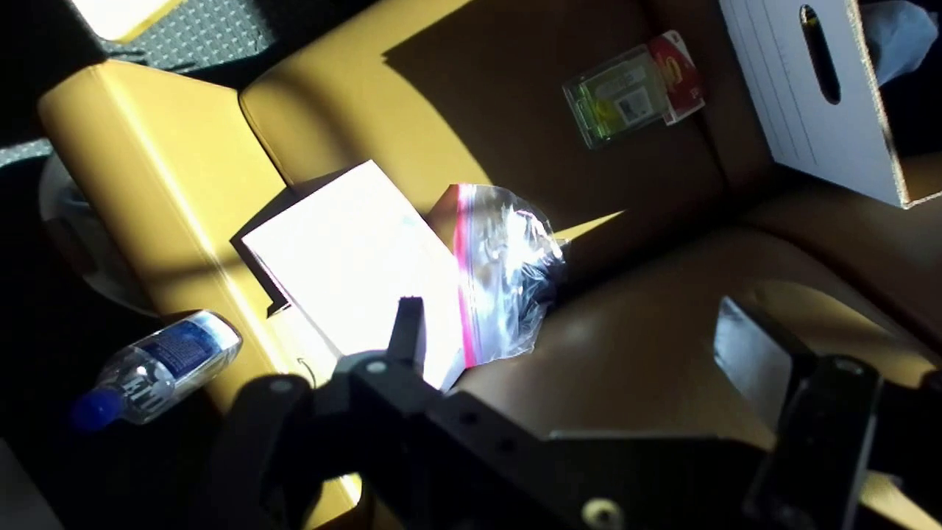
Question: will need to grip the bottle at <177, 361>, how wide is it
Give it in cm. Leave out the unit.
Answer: 6.7

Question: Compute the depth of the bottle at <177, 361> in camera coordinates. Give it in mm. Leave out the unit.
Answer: 494

